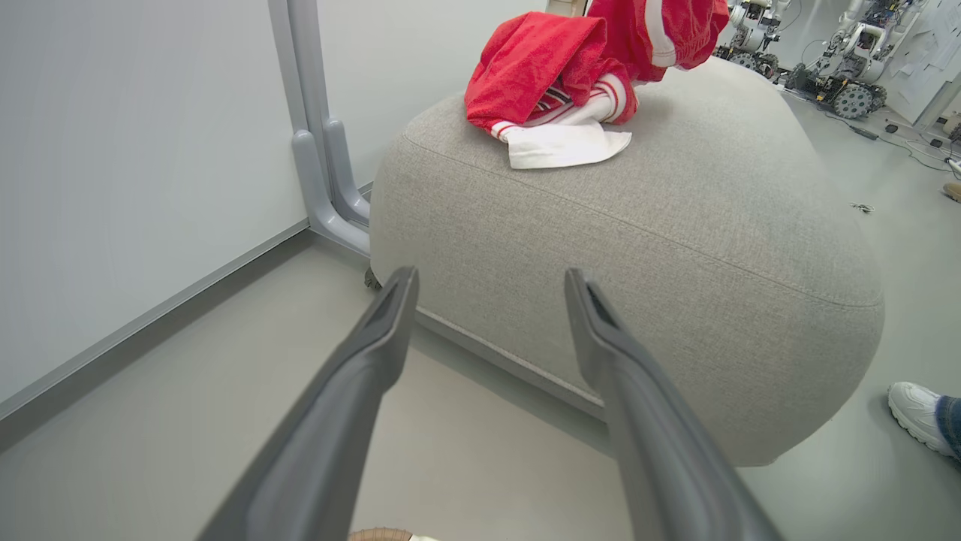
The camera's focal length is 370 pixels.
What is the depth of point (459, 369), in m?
0.567
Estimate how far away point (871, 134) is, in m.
2.020
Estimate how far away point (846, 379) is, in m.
0.308
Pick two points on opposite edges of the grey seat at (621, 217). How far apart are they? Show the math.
Physical span: about 50.8 cm
Edges: (418, 116), (877, 346)
Apparent span = sqrt((877 - 418)^2 + (346 - 116)^2) = 513 px
